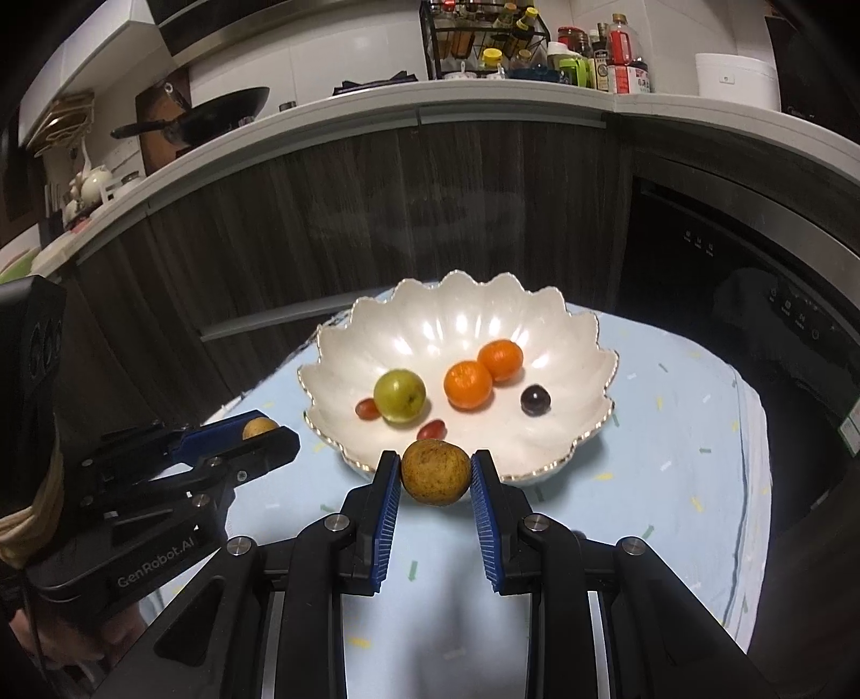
Between the scalloped white bowl and the larger brown fruit at pixel (434, 466), the one more in the foreground is the larger brown fruit.
In reality, the green fruit at pixel (398, 391) is 1.8 in wide.
From the lens, the blueberry is about 11.3 in away.
